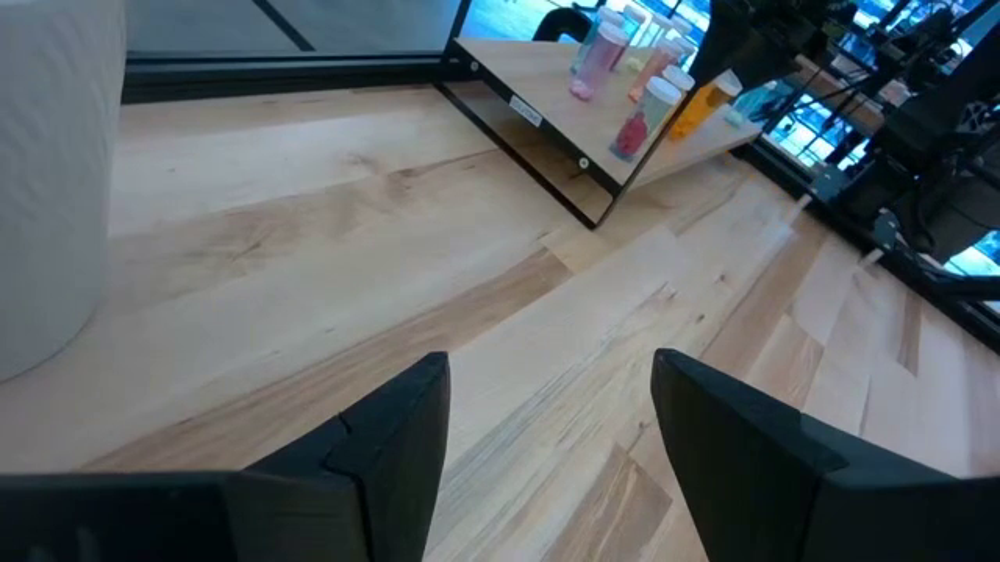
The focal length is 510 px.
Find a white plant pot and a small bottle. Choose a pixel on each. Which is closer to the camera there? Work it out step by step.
White plant pot: pixel (60, 33), depth: about 11.3 cm
Small bottle: pixel (661, 96), depth: about 36.8 cm
Compare the depths: 11.3 < 36.8
Answer: white plant pot
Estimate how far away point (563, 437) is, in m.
0.26
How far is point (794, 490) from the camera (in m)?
0.06
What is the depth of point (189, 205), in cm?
25.7
